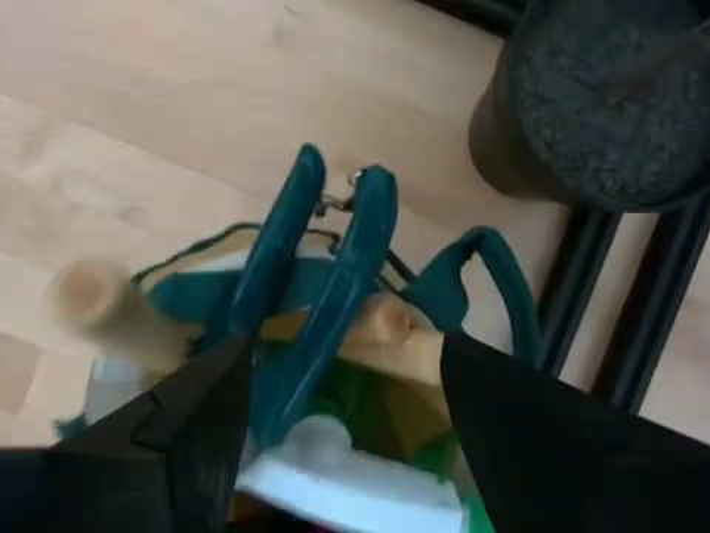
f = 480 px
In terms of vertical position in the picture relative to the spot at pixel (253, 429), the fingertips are further up.
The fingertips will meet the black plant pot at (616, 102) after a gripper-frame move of 0.14 m right, 0.05 m up and 0.14 m forward.
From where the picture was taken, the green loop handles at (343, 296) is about 0.16 m away.
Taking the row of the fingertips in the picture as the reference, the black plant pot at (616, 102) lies above it.
